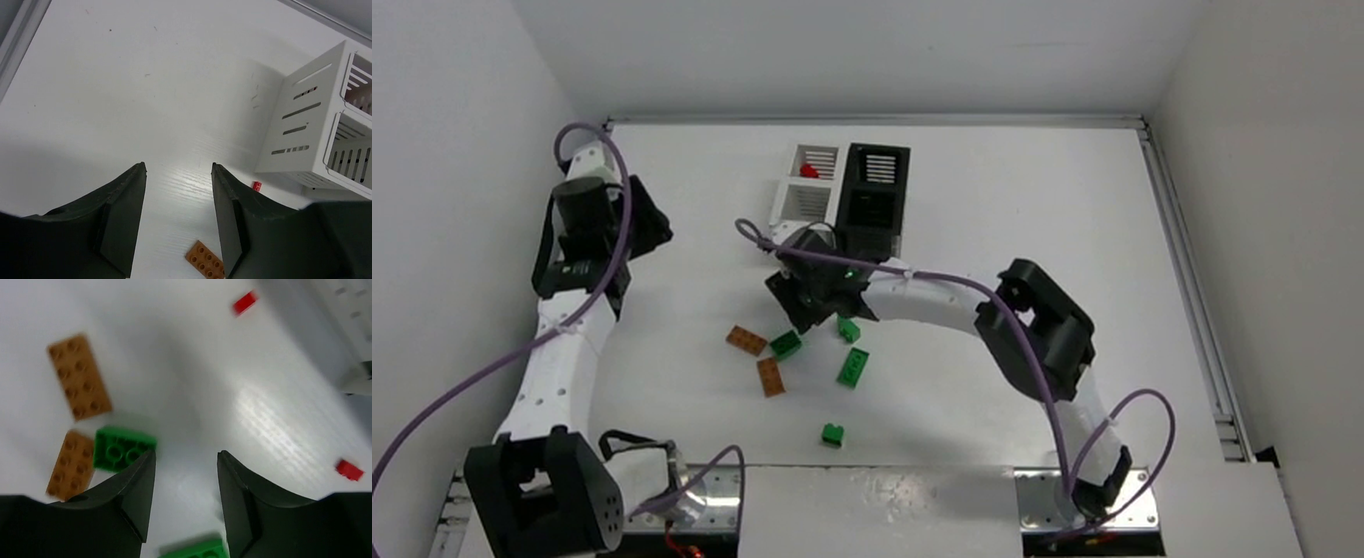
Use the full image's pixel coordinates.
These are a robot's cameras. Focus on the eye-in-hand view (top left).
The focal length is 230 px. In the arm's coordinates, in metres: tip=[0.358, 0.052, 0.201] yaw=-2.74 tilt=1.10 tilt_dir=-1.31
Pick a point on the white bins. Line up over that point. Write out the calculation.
White bins: pixel (303, 122)
Where the gripper would land: (148, 180)
Error right in the image: about 0.198 m
Error up in the image: about 0.074 m
Image right, in the arm's axes = (cos(yaw), sin(yaw)) = (cos(-2.74), sin(-2.74)) = (-0.920, -0.391)
Image up, in the arm's axes = (-sin(yaw), cos(yaw)) = (0.391, -0.920)
Move = error right * image right + error up * image up = 0.198 * (-0.920, -0.391) + 0.074 * (0.391, -0.920) = (-0.153, -0.145) m
Goal = tip + move = (0.358, 0.052) + (-0.153, -0.145) = (0.205, -0.093) m
Length of the move = sqrt((-0.153)^2 + (-0.145)^2) = 0.211 m
Lined up before moving (within 0.02 m)? 0.211 >= 0.02, so no
